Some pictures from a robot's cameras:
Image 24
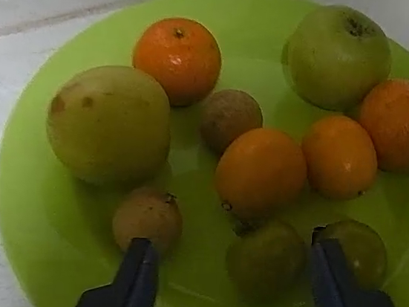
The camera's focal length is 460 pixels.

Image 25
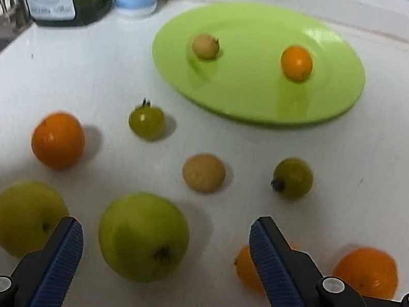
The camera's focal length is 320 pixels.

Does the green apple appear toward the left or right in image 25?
Left.
